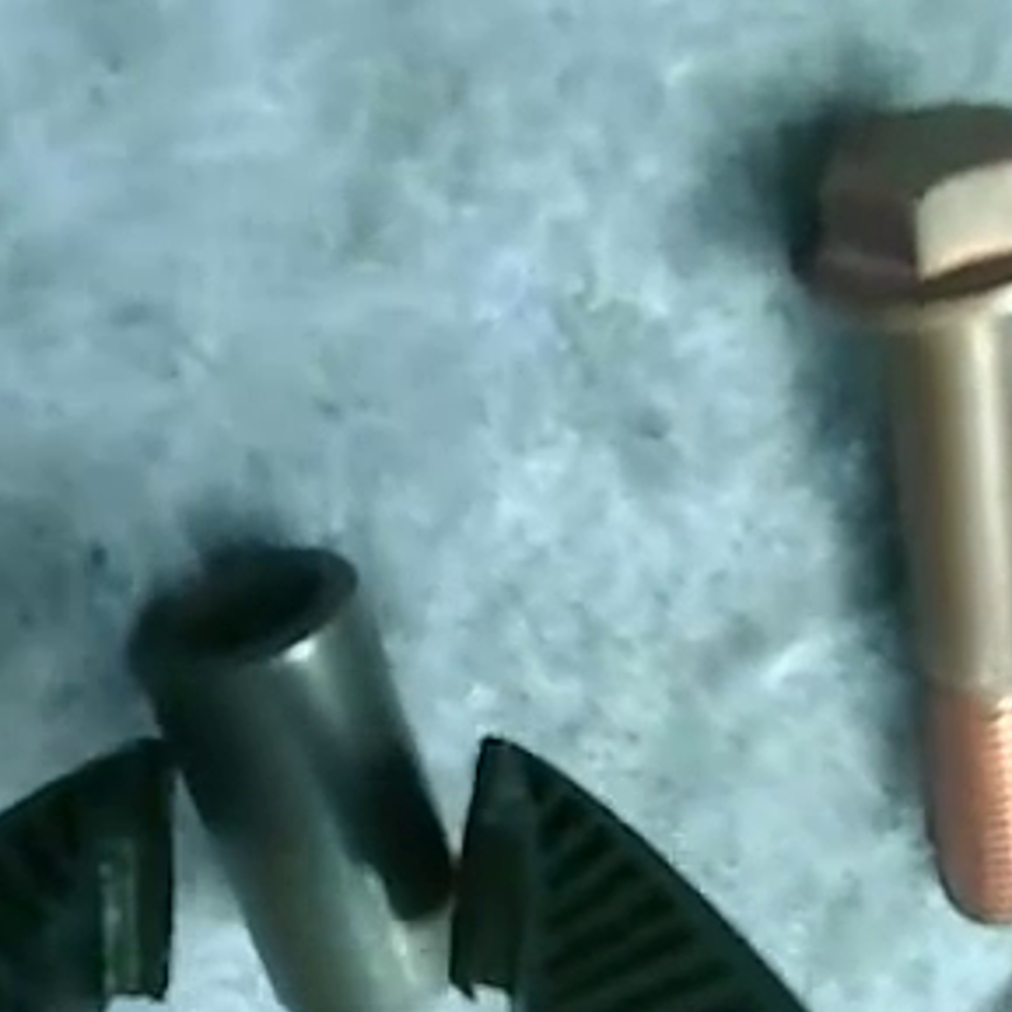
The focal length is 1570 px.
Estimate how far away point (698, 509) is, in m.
0.13
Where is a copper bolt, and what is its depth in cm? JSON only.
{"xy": [954, 541], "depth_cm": 12.6}
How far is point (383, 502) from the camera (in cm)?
12.5
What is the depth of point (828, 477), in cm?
13.2
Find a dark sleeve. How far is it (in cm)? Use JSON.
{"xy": [288, 751], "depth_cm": 11.2}
